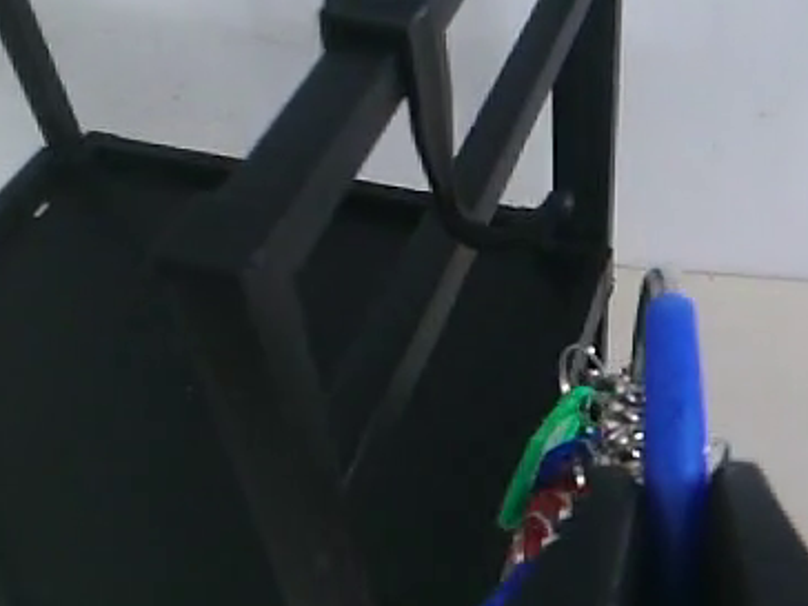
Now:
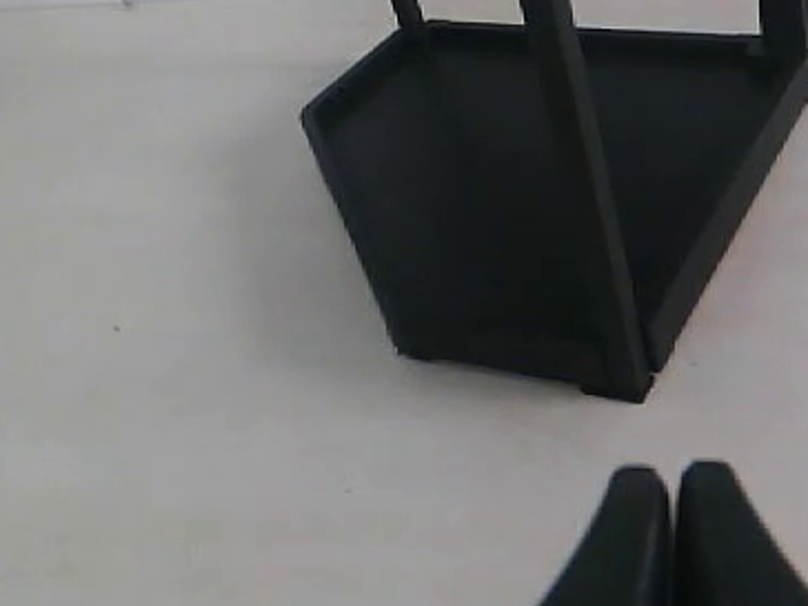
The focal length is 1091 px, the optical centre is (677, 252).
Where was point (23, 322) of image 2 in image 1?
out of view
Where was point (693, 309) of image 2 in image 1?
out of view
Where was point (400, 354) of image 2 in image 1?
out of view
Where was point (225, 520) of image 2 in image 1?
out of view
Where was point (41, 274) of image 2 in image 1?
out of view
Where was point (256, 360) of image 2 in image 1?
out of view
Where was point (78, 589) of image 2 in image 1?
out of view
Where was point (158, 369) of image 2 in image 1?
out of view
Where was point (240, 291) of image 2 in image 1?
out of view
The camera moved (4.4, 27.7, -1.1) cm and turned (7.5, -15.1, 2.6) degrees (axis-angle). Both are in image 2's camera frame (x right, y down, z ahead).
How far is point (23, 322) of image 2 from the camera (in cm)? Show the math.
Same point in image 1: out of view, so can't triangulate
Depth ~ 48.4 cm
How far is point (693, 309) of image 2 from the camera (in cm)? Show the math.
Same point in image 1: out of view, so can't triangulate
Depth ~ 41.3 cm
